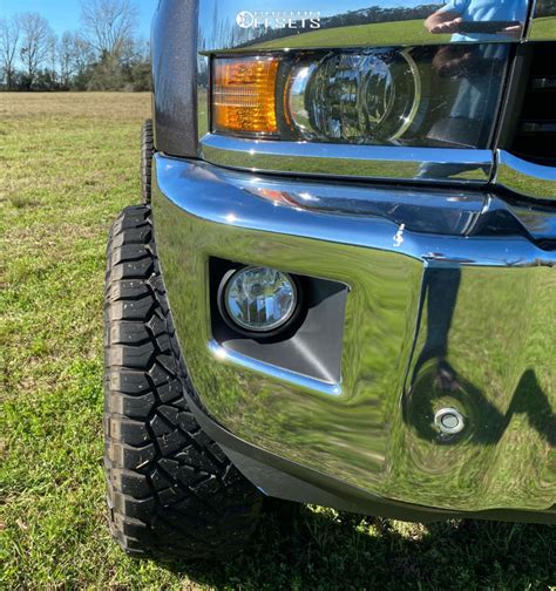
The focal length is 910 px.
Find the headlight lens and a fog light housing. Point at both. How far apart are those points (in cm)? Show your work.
Headlight lens: pixel (363, 96), depth: about 124.5 cm
Fog light housing: pixel (259, 299), depth: about 131.7 cm
Difference across the image: about 31.4 cm
Depth difference = 131.7 - 124.5 = 7.2 cm
Total distance = sqrt(difference across the image^2 + depth difference^2) = sqrt(31.4^2 + 7.2^2) = 32.2 cm
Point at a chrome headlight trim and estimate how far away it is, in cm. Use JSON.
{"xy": [351, 160], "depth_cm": 125.2}
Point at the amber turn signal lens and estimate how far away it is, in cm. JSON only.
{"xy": [244, 95], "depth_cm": 128.9}
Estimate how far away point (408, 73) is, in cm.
123.1
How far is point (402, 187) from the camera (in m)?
1.252
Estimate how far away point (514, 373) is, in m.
1.188
